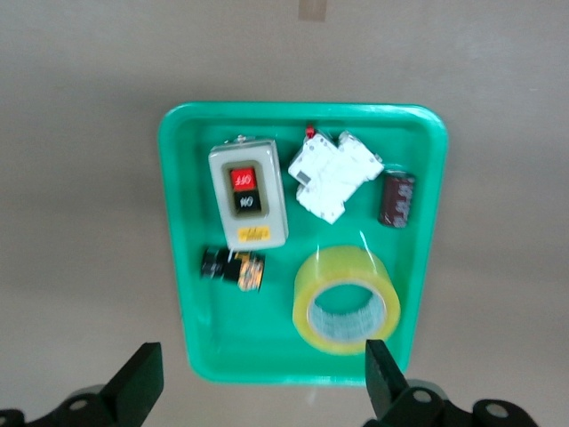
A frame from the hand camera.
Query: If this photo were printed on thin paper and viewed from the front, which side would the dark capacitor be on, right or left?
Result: right
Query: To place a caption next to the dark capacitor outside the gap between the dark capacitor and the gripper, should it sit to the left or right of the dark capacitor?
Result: right
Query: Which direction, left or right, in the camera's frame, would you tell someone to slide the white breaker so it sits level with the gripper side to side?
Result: left
